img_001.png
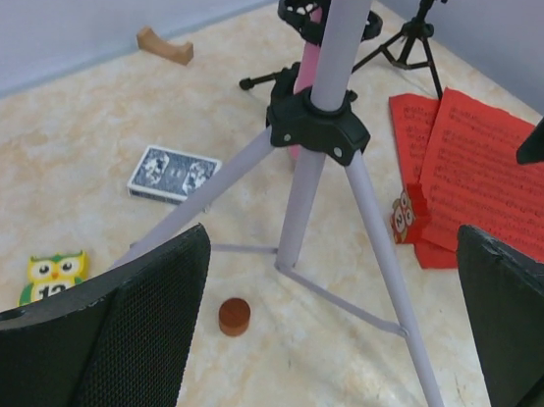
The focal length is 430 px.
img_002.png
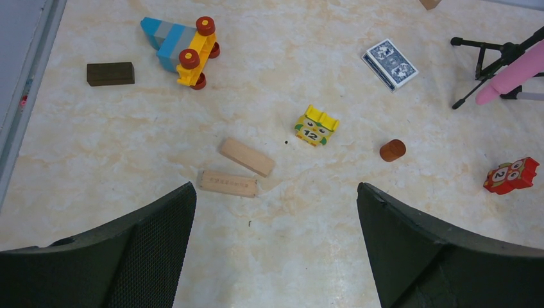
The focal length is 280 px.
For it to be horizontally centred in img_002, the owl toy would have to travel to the left.
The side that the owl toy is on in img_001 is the left.
